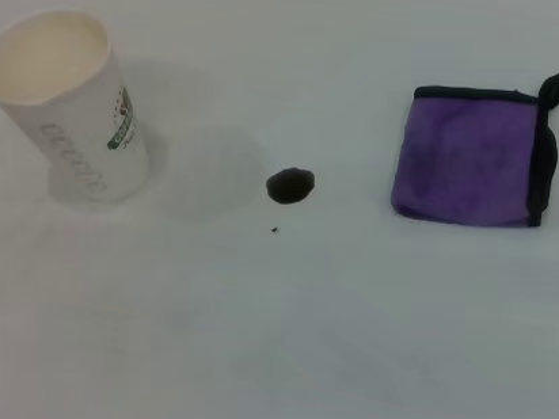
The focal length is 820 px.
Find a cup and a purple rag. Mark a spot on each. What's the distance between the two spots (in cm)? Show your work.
Cup: at (50, 67), depth ~ 55.8 cm
Purple rag: at (479, 157), depth ~ 59.9 cm
Gap across the image ~ 29.6 cm
Depth gap = 59.9 - 55.8 = 4.1 cm
Distance = sqrt(gap across the image**2 + depth gap**2) = sqrt(29.6**2 + 4.1**2) = 29.9 cm
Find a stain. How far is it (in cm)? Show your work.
Pixel: (289, 186)
Edge pixels: (266, 186), (314, 186)
Size in the image = 314 - 266 = 48 px
Real size ~ 3.5 cm
Distance from the camera = focal length * real size / size in the image = 820 * 3.5 / 48 = 59.8 cm
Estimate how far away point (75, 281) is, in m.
0.578
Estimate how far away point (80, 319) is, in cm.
56.1
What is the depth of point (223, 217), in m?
0.599
